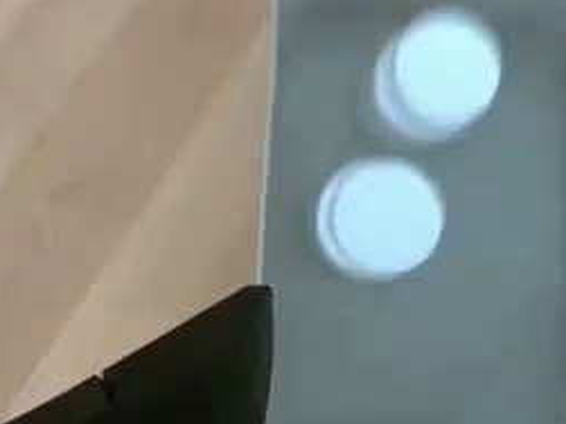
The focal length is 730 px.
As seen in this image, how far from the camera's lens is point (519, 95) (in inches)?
12.25

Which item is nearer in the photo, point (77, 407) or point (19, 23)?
point (77, 407)

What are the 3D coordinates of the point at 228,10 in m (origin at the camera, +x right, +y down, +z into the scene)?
(-0.022, -0.084, 0.307)

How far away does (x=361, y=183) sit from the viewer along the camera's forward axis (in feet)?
0.762

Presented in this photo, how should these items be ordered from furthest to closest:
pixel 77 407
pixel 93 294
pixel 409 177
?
pixel 93 294 > pixel 409 177 > pixel 77 407

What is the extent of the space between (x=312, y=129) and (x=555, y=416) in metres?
0.160

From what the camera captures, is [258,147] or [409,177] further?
[258,147]

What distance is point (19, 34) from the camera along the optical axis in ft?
0.988

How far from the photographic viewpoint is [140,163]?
301 millimetres

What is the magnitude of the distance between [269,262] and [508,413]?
0.392 feet

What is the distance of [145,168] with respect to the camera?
30.1 centimetres

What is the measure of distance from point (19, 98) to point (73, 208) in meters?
0.049

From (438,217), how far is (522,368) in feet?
0.357

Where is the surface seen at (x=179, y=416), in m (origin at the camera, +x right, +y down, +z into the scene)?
(-0.010, 0.020, 0.074)

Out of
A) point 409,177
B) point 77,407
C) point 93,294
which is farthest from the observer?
point 93,294

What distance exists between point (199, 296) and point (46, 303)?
58 millimetres

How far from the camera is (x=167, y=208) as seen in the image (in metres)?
0.300

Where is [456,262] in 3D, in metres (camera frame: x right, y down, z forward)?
(0.074, 0.022, 0.305)

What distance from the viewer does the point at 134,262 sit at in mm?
298

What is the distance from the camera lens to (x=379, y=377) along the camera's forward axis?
29.9 cm

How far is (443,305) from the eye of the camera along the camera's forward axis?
11.93 inches
